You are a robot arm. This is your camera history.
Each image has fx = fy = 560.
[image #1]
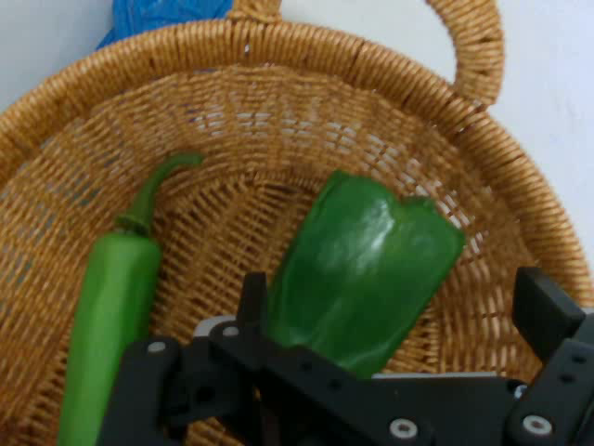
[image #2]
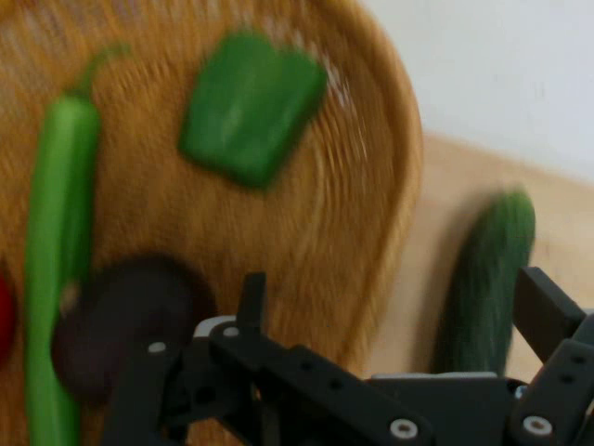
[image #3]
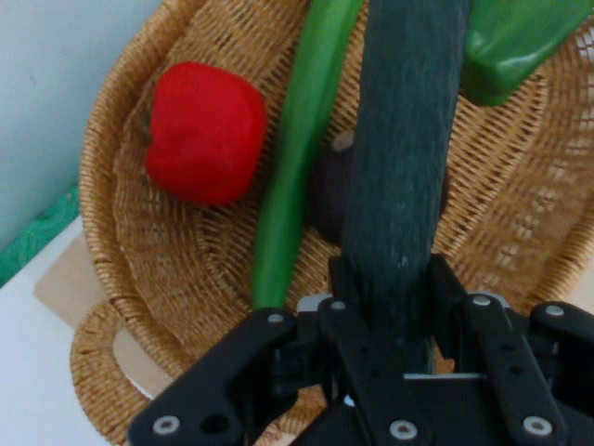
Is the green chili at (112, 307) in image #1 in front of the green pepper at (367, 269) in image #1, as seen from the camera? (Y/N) N
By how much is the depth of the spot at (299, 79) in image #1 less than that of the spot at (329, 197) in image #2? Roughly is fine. 8 cm
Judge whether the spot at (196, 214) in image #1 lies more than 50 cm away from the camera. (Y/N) N
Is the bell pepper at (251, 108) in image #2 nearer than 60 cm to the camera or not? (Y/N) Y
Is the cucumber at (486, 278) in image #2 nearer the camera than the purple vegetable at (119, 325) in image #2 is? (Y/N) N
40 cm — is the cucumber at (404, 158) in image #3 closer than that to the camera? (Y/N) Y
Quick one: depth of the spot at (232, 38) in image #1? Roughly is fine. 22 cm
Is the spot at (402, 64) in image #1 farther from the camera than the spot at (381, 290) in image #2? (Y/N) N
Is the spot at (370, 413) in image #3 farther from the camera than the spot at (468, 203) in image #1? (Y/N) N
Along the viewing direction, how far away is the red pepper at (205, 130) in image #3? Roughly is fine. 32 cm
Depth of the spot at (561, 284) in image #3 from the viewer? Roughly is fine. 29 cm
